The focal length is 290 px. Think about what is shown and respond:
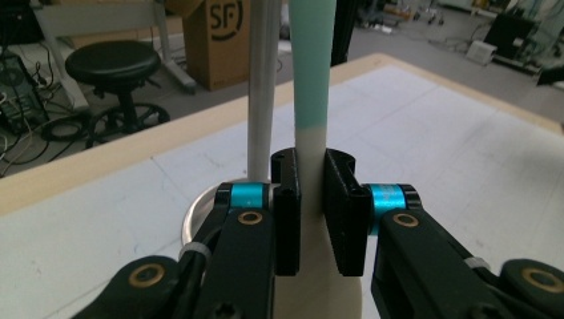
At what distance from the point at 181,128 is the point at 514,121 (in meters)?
0.615

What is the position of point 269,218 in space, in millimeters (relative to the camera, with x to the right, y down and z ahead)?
(-3, 14, 68)

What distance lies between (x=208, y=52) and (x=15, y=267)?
1570 mm

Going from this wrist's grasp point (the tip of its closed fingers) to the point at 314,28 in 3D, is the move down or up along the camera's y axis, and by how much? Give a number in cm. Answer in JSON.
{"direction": "up", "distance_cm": 4.5}

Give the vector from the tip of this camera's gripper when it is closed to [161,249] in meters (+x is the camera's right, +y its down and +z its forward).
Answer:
(-0.126, 0.079, 0.164)

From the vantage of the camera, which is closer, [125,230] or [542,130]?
[125,230]

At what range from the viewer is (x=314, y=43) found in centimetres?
8.4

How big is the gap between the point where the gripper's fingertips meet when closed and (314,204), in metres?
0.015

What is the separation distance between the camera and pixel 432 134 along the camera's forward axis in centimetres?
48.7

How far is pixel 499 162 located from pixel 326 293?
46.9cm

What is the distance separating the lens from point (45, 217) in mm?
290

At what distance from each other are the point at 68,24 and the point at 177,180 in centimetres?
170.7

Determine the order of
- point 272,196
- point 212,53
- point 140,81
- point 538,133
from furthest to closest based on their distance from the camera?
1. point 212,53
2. point 140,81
3. point 538,133
4. point 272,196

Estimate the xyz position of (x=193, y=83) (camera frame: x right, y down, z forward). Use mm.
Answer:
(-538, -465, 1749)

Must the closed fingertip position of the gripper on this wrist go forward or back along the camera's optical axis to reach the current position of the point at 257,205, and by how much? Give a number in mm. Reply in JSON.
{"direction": "back", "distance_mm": 36}

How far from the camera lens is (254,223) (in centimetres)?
6.6

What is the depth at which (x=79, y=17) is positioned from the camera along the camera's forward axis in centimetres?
152.9

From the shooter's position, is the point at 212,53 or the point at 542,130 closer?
the point at 542,130

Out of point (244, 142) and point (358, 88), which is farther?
point (358, 88)

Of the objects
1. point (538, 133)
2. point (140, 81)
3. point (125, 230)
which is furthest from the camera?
point (140, 81)

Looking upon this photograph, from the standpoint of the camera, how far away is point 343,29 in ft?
4.668

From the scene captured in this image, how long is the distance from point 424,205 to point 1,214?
464 mm

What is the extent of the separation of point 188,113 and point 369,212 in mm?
1627

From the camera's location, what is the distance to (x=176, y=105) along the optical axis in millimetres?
1643

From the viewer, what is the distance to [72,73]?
969 mm

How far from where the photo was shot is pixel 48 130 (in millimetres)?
1343

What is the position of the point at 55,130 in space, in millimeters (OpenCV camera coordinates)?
(-1081, -137, 1363)
